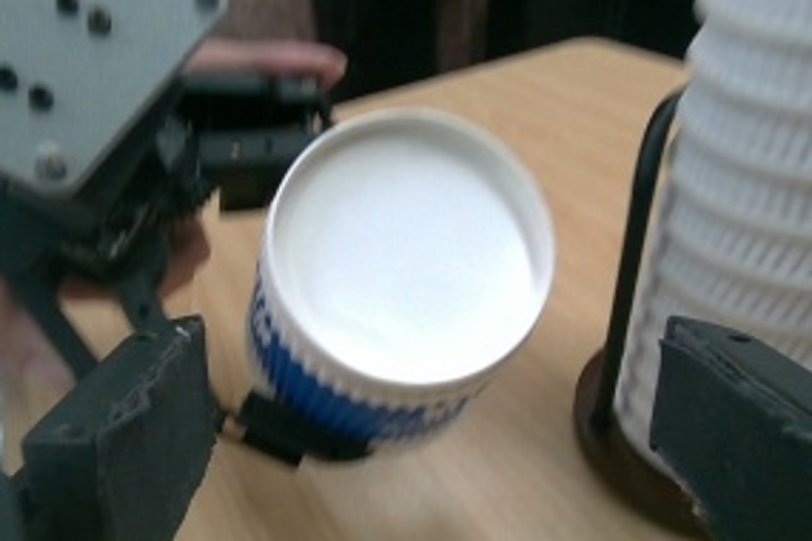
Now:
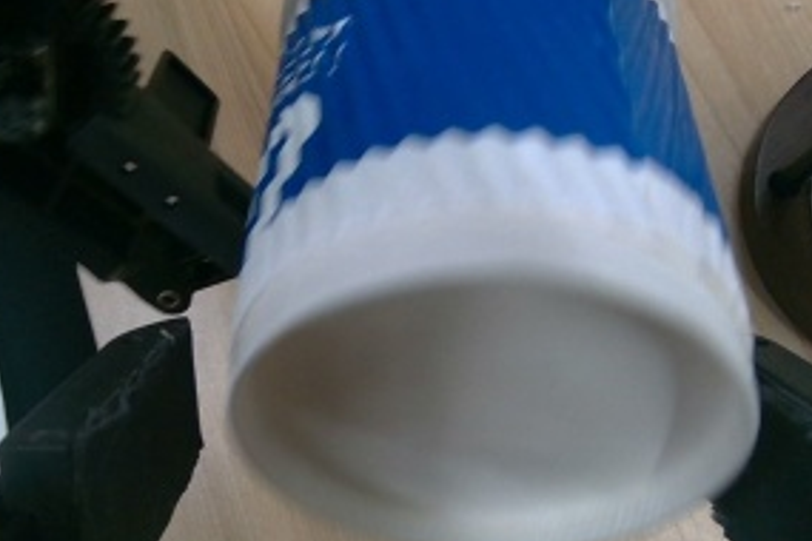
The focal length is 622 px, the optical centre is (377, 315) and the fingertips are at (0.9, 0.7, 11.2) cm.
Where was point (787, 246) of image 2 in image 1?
[618, 460]
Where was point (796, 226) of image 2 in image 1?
[619, 447]
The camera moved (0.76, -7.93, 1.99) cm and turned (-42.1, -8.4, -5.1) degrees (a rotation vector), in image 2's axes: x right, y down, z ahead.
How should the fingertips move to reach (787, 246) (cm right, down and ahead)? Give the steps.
In image 1: (618, 460)
Lens distortion: small
Corrected for the turn = (618, 460) rotated by (42.1, 8.4, 5.1) degrees = (772, -5)
Disparity in y = -5 - 246 = -251 px
Pixels from centre = -5 - 315 = -320 px
Depth = (focal length * move down - pixels from centre * move ahead) / disparity = (622 * (-7.93) - (-320) * 1.99) / (-251) = (-4932.46 - (-636.8)) / (-251) = -4295.66 / (-251) = 17.1 cm
Right of the camera = (x - centre x) * depth / focal length = (787 - 377) * 17.1 / 622 = 11.3 cm
Down from the camera = (y - centre y) * depth / focal length = (246 - 315) * 17.1 / 622 = -1.9 cm
From the fingertips = (right, down, depth) - fingertips = (11.3, -1.9, 17.1) - (0.9, 0.7, 11.2) = (10.4, -2.6, 5.9) cm
If I closed now, would that point be between the fingertips? no
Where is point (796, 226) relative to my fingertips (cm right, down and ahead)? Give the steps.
In image 1: (619, 447)
Lens distortion: small
Corrected for the turn = (619, 447) rotated by (42.1, 8.4, 5.1) degrees = (780, -22)
Disparity in y = -22 - 226 = -248 px
Pixels from centre = -22 - 315 = -337 px
Depth = (focal length * move down - pixels from centre * move ahead) / disparity = (622 * (-7.93) - (-337) * 1.99) / (-248) = (-4932.46 - (-670.63)) / (-248) = -4261.83 / (-248) = 17.2 cm
Right of the camera = (x - centre x) * depth / focal length = (796 - 377) * 17.2 / 622 = 11.6 cm
Down from the camera = (y - centre y) * depth / focal length = (226 - 315) * 17.2 / 622 = -2.5 cm
From the fingertips = (right, down, depth) - fingertips = (11.6, -2.5, 17.2) - (0.9, 0.7, 11.2) = (10.7, -3.2, 6.0) cm
If I closed now, would that point be between the fingertips? no
